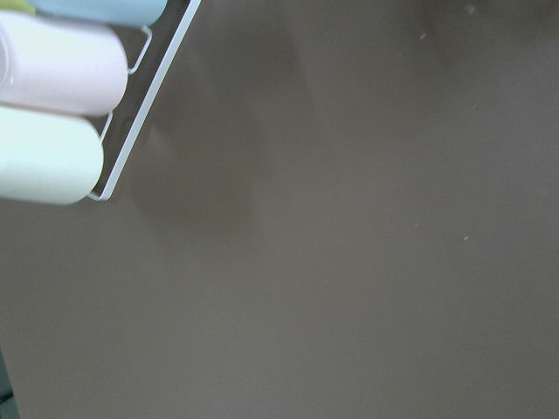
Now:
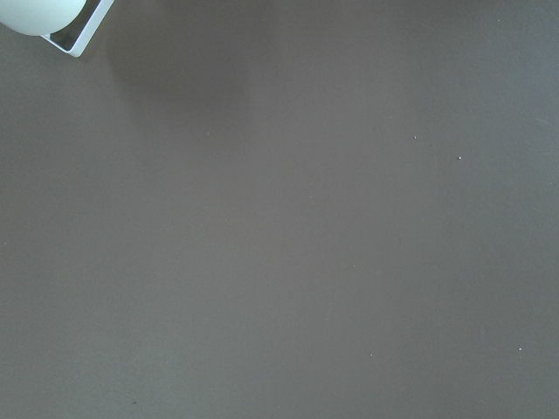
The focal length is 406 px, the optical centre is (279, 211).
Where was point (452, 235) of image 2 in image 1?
out of view
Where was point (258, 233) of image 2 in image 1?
[345, 253]
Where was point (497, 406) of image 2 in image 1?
out of view
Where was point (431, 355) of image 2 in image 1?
[539, 384]
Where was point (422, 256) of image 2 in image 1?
[527, 275]
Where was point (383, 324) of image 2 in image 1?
[484, 349]
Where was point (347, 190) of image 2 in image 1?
[441, 206]
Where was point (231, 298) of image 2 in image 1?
[318, 320]
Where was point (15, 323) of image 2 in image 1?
[104, 343]
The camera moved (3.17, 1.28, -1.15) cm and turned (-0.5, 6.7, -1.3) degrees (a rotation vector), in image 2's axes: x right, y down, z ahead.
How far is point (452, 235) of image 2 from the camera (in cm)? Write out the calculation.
Same point in image 1: out of view, so can't triangulate
Depth by eye ≈ 34.3 cm
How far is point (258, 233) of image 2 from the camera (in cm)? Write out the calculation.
Same point in image 1: (345, 253)
Lens distortion: small
Corrected for the turn = (345, 253) rotated by (0.5, -6.7, 1.3) degrees = (296, 250)
Parallax in x = 296 - 258 = 38 px
Pixels from centre = 296 - 279 = 17 px
Depth = (focal length * move right - pixels from centre * move ahead) / parallax = (406 * 3.17 - 17 * (-1.15)) / 38 = (1287.02 - (-19.55)) / 38 = 1306.57 / 38 = 34.4 cm
